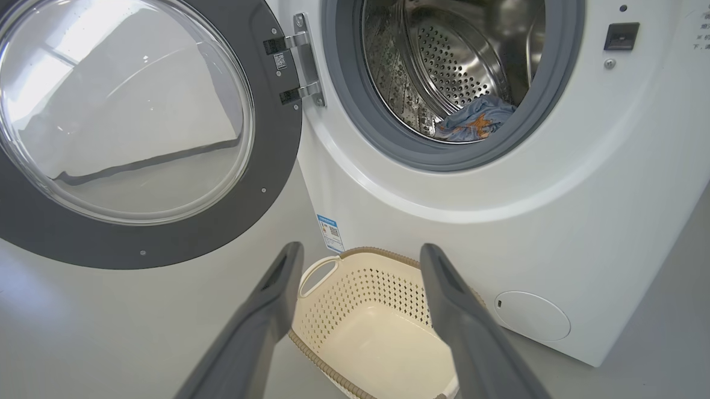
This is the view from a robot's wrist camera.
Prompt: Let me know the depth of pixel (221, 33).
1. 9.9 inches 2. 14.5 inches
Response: 2

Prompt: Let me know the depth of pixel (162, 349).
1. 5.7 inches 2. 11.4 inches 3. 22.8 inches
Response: 3

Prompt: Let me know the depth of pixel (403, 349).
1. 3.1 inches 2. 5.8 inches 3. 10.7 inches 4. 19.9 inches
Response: 4

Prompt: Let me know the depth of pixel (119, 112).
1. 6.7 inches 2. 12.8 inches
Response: 2

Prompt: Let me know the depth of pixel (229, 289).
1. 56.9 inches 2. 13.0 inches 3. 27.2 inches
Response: 3

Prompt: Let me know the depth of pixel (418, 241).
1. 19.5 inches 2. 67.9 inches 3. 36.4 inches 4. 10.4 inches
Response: 1

